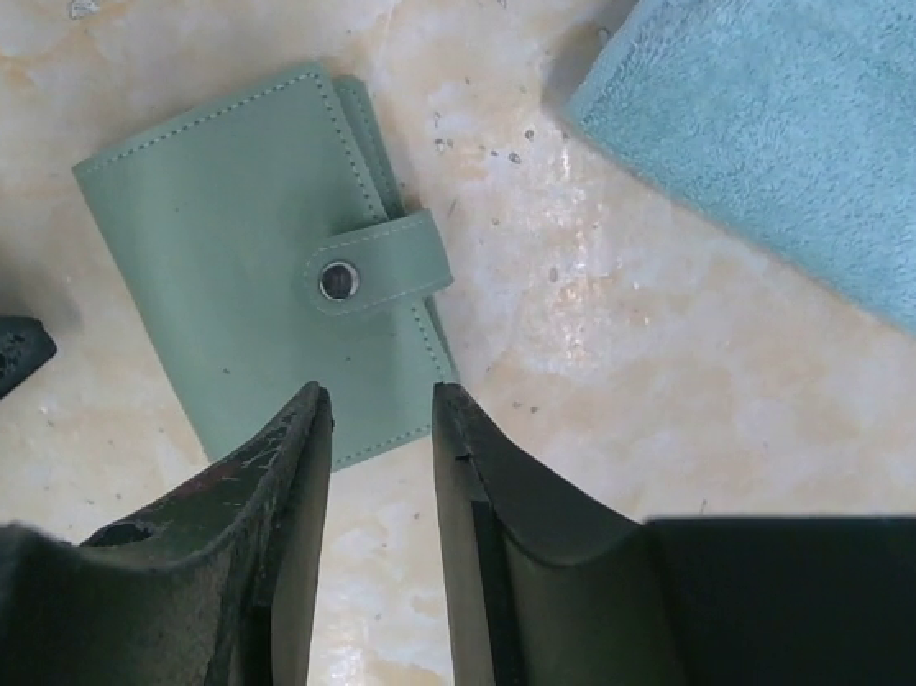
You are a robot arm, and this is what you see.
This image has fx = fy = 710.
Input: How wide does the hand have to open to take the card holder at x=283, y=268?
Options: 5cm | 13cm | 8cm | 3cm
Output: 8cm
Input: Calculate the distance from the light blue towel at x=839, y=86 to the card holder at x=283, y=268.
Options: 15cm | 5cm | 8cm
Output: 15cm
